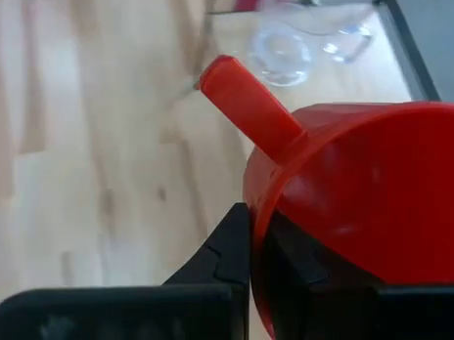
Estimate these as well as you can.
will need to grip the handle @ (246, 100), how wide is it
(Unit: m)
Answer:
Approximately 0.014 m.
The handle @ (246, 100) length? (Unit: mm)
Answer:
That's around 33 mm.
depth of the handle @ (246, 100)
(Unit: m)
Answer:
I'd say 0.093 m.
